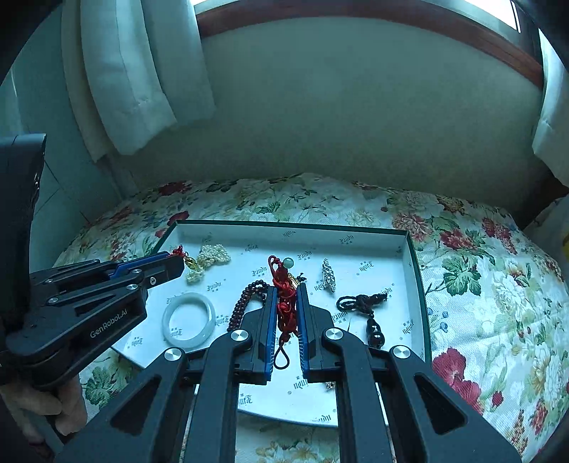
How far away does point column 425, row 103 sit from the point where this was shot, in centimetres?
30.5 centimetres.
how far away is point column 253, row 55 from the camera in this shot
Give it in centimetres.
31.9 centimetres.
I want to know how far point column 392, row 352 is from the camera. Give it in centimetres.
6.5 centimetres.
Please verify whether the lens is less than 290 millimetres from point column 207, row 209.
Nope.
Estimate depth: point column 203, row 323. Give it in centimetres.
21.7 centimetres.
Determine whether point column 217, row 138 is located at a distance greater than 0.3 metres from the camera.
Yep.
